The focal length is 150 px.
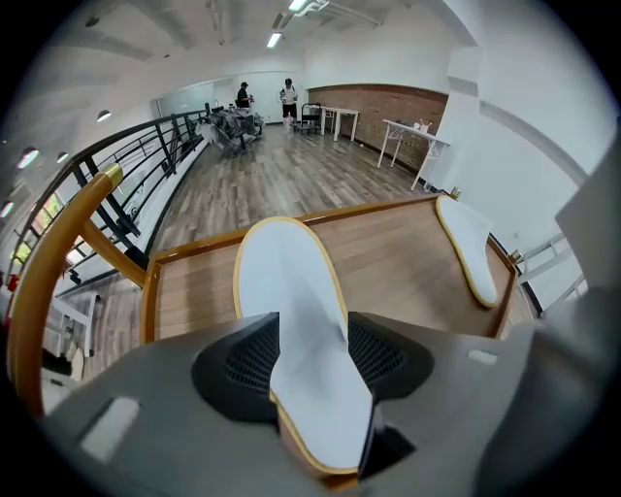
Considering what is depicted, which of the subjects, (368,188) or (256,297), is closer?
(256,297)

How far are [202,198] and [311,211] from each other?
1270 mm

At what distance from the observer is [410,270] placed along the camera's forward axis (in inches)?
6.72

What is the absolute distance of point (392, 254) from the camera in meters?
0.185

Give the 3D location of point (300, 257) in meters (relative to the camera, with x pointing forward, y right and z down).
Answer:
(0.150, -0.012, 0.015)

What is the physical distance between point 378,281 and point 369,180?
6.485 ft

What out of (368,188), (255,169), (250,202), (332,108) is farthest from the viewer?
(332,108)

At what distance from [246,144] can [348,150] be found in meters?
1.957

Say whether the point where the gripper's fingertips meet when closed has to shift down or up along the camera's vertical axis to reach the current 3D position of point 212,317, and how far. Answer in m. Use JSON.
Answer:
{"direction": "down", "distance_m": 0.021}

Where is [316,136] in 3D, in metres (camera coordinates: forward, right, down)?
(3.322, 0.121, -2.804)

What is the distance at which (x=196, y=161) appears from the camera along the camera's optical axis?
222.0 centimetres

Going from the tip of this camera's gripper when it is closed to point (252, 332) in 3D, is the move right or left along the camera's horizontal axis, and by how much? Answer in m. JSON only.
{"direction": "left", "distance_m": 0.033}

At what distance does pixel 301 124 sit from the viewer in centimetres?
321.8

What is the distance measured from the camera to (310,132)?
143.32 inches

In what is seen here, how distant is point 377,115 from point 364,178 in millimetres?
1899

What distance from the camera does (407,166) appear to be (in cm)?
220.1

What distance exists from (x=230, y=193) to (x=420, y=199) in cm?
170.4

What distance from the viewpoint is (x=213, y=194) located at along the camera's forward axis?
1444 mm

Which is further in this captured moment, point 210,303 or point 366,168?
point 366,168

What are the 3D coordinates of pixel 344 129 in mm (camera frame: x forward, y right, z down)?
(3290, 878, -3059)

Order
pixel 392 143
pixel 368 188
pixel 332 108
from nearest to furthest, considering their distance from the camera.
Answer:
pixel 368 188
pixel 392 143
pixel 332 108

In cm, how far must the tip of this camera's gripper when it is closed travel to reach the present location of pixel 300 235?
8.4

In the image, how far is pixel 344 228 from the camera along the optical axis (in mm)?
208

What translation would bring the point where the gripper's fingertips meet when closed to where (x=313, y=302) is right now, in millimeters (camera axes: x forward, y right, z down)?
(18, -6, 1)

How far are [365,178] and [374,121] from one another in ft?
6.250

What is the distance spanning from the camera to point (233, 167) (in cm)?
191.9

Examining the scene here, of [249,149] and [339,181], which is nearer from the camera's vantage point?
[339,181]
